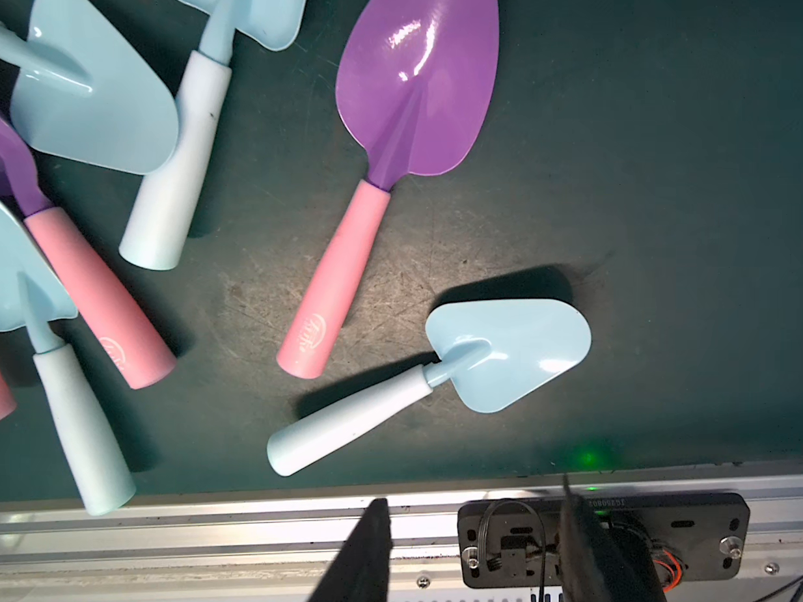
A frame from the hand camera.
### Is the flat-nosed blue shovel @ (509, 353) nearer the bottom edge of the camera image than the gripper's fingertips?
no

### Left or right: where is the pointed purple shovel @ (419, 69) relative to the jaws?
left

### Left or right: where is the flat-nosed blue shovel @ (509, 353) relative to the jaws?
right

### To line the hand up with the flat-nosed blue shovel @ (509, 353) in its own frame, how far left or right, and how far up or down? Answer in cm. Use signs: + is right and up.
[2.2, -5.8]

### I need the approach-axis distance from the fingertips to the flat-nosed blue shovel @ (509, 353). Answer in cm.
14.7

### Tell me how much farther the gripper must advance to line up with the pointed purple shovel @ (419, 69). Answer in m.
0.166

